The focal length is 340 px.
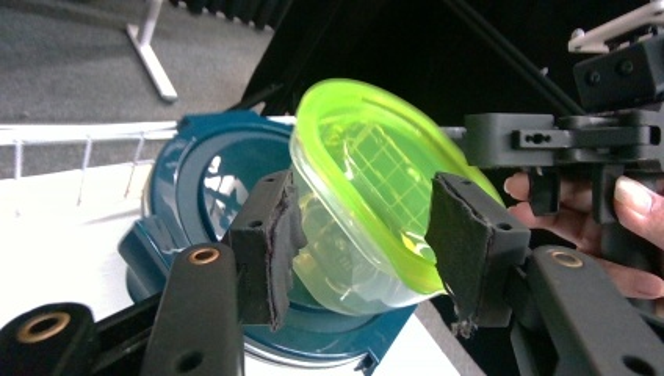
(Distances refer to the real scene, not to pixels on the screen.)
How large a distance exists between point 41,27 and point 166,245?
6.065ft

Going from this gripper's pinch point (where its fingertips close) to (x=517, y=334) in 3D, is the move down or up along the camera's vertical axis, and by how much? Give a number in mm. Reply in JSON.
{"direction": "down", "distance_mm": 24}

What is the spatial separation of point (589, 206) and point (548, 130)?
84 millimetres

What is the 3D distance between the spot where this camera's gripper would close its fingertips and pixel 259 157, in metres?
0.100

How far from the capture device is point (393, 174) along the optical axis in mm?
187

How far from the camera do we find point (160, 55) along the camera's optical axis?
1718 millimetres

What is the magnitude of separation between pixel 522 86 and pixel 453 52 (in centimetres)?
23.9

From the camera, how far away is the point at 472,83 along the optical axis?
42.27 inches

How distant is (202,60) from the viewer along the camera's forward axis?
1.896 metres

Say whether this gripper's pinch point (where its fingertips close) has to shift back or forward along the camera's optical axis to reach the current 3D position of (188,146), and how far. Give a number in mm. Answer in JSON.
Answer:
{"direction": "forward", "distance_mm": 51}

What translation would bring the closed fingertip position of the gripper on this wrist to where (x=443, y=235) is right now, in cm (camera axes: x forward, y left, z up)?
(-1.7, -2.2, -0.6)

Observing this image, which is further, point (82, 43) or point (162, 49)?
point (162, 49)

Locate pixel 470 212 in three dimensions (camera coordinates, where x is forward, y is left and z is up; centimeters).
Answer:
(8.2, -3.3, -0.6)

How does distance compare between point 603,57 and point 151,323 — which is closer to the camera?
point 151,323

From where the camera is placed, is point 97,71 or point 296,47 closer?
point 296,47

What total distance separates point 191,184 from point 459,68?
43.87 inches

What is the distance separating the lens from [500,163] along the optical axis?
157 mm

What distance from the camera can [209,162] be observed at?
16.8 centimetres

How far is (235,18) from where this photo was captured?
2.377 metres

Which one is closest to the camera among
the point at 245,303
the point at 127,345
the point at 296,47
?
the point at 127,345

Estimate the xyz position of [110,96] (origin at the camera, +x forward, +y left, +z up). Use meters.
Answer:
(1.378, 0.906, 0.376)

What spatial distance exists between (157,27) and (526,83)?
6.107 ft

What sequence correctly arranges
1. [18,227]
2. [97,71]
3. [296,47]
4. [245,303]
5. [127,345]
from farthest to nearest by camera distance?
[97,71]
[296,47]
[18,227]
[245,303]
[127,345]

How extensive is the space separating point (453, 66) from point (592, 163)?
1046mm

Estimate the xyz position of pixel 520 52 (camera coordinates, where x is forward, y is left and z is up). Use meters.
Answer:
(0.981, -0.548, 0.395)

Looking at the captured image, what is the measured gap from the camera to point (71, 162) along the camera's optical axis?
1.034 metres

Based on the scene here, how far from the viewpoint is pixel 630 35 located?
187 mm
